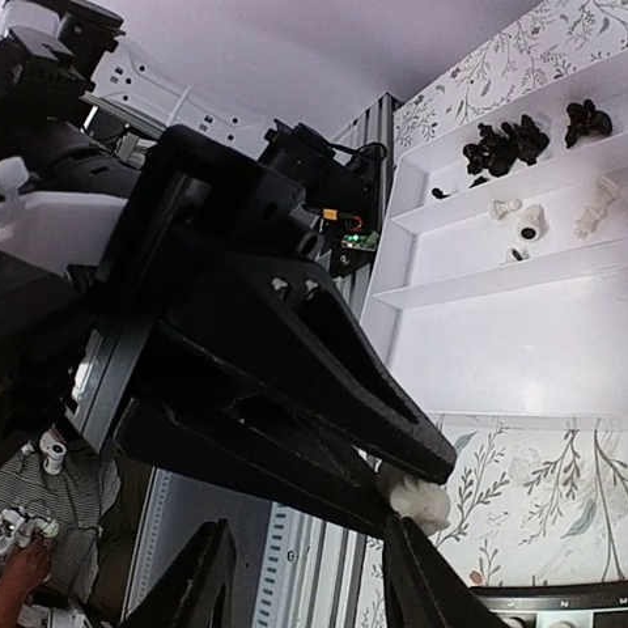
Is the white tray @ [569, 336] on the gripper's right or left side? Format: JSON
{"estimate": "right"}
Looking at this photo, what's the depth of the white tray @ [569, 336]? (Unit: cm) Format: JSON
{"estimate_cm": 24.4}
